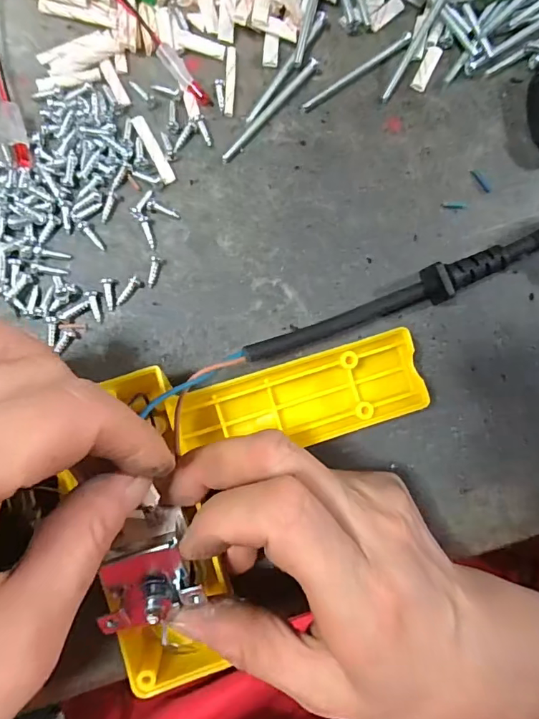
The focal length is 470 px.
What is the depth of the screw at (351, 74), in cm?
21.5
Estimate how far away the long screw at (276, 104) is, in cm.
21.0
